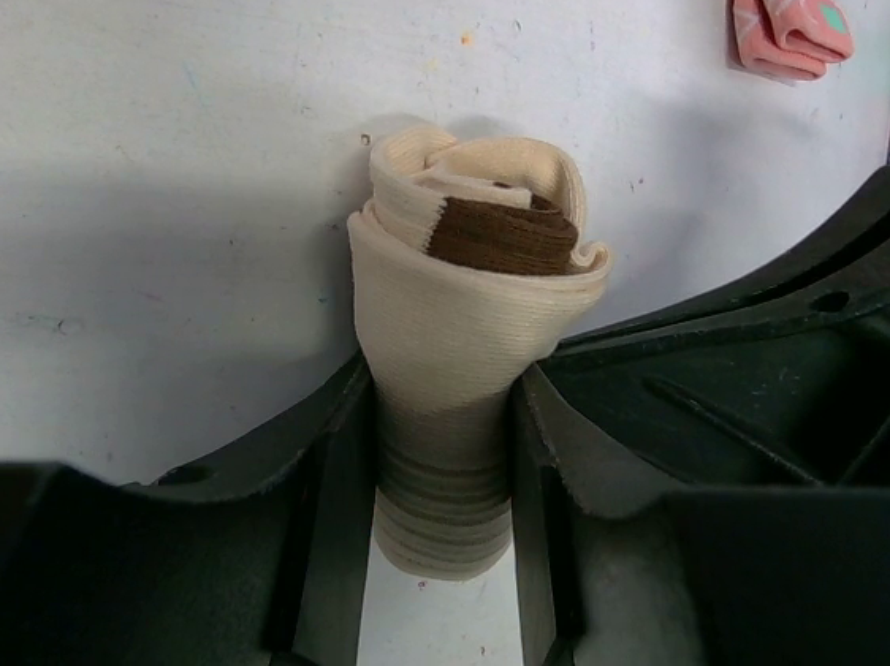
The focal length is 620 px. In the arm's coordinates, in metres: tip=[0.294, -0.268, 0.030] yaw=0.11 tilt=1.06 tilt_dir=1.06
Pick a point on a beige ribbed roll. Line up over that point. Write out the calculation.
Beige ribbed roll: at (448, 333)
Where the gripper would land: (395, 352)
Offset right in the picture ≈ -0.021 m, ignoring height (the point only appears right of the landing spot because of the viewpoint)
Offset up in the picture ≈ 0.013 m
Picture right, in the arm's axes = (cos(yaw), sin(yaw)) = (cos(0.11), sin(0.11)) = (0.994, 0.110)
Picture up, in the arm's axes = (-sin(yaw), cos(yaw)) = (-0.110, 0.994)
Move = offset right * picture right + offset up * picture up = -0.021 * (0.994, 0.110) + 0.013 * (-0.110, 0.994) = (-0.022, 0.011) m
New position = tip + move = (0.294, -0.268) + (-0.022, 0.011) = (0.272, -0.257) m
Length of the move = sqrt((-0.022)^2 + 0.011^2) = 0.025 m
Lined up to begin with (within 0.02 m)? 0.025 >= 0.02, so no
